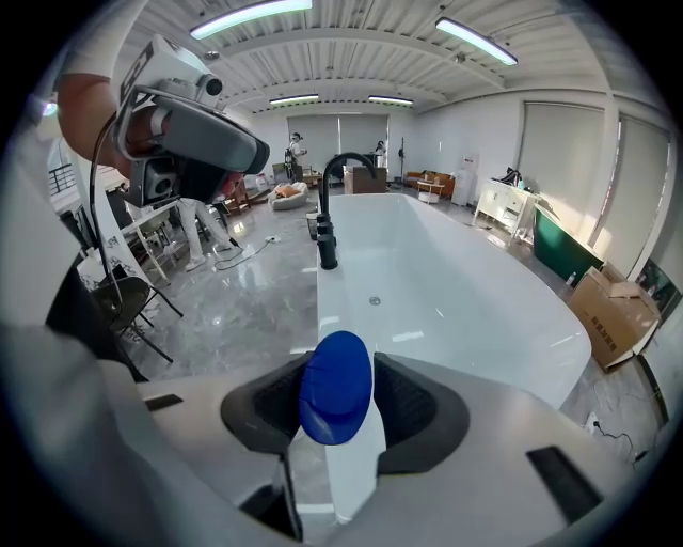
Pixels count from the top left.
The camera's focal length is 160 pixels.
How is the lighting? Bright, with ceiling lights on
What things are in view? A blue oval object, a gripper, a white bathtub, a black faucet, a cardboard box, a dark chair, a green tub-like object, an orange-brown sofa and some people.
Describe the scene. A gripper holds a blue oval object in front of a white bathtub with a black faucet. The room is large, with white walls and a shiny grey floor, and has furniture and a few people in the background. Another handheld or wrist-mounted device with cameras is visible at the upper left.
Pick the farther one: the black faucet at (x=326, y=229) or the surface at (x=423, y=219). surface at (x=423, y=219)
